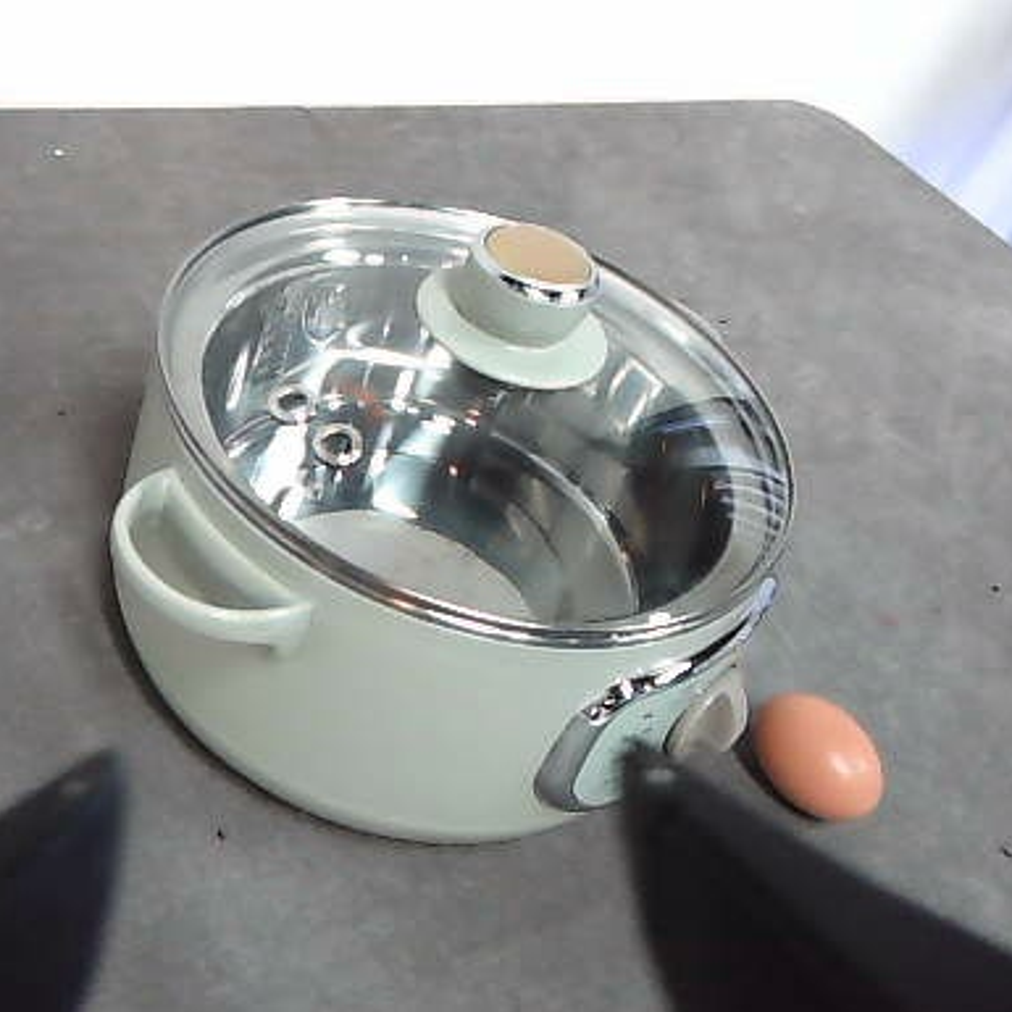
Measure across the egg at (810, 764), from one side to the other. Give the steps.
Real span ≈ 4.5 cm
Opposite edges: (781, 794), (855, 720)
Apparent span = √((855 − 781)² + (794 − 720)²) = 105 px
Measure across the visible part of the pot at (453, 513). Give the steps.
Real span ≈ 21.3 cm
Opposite edges: (382, 831), (516, 225)
Apparent span = √((516 − 382)² + (831 − 225)²) = 621 px
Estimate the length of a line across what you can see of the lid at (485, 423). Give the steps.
Real span ≈ 23.6 cm
Opposite edges: (161, 343), (790, 500)
Apparent span = √((790 − 161)² + (500 − 343)²) = 648 px
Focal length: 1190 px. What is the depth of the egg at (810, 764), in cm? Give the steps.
Distance = focal length × real span / apparent span = 1190 × 4.5 / 105 = 51.0 cm
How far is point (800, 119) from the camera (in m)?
1.067
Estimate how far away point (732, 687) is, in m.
0.415
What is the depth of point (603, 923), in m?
0.447
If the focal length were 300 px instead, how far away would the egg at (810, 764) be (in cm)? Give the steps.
Distance = focal length × real span / apparent span = 300 × 4.5 / 105 = 12.9 cm
